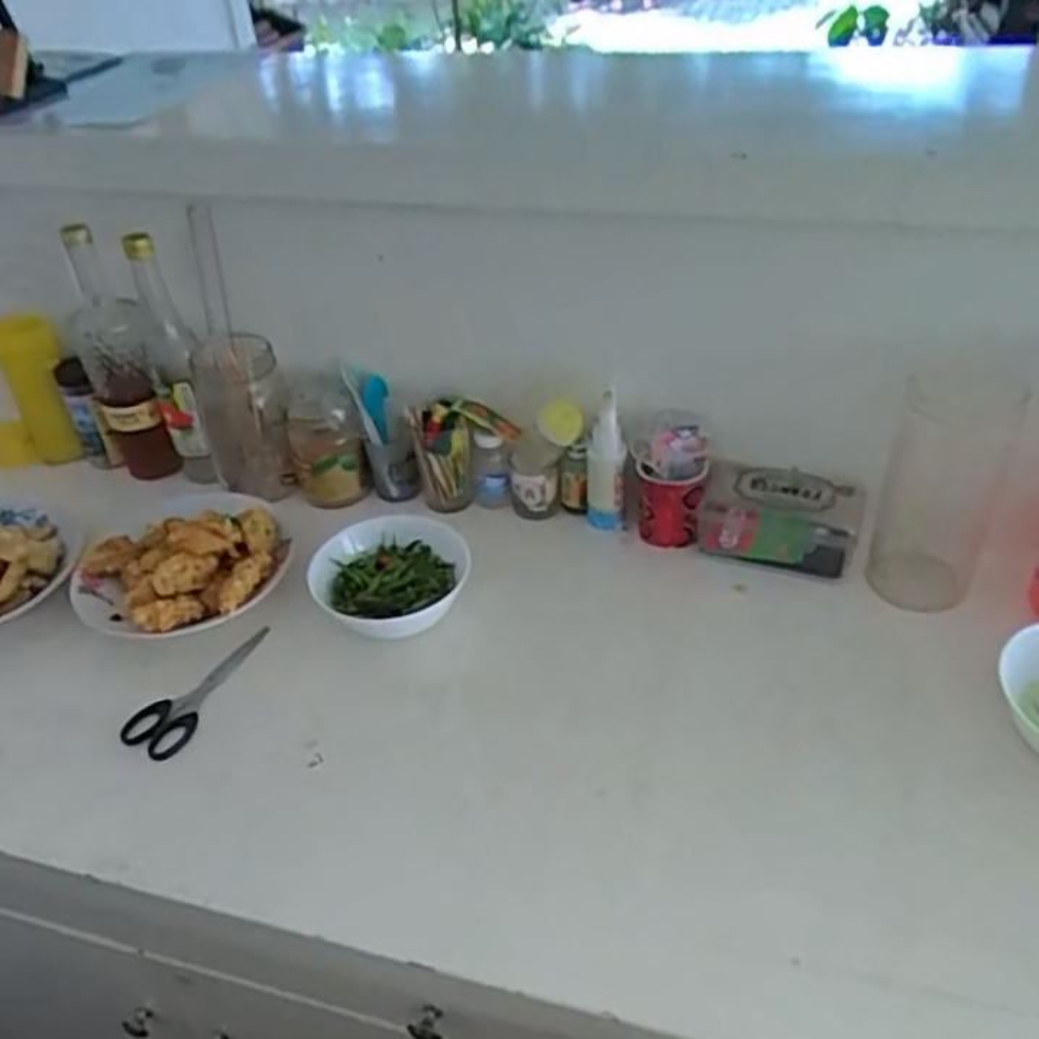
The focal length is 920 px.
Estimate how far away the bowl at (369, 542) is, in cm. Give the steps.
Edges: (307, 574), (469, 574)
Actual size parallel to the image plane ≈ 15.3 cm
Apparent size = 469 - 307 = 162 px
Depth = focal length * actual size / apparent size = 920 * 15.3 / 162 = 86.9 cm
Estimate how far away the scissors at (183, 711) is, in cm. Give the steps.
Edges: (120, 731), (269, 631)
Actual size parallel to the image plane ≈ 15.8 cm
Apparent size = sqrt((269 - 120)^2 + (731 - 631)^2) = 179 px
Depth = focal length * actual size / apparent size = 920 * 15.8 / 179 = 81.2 cm
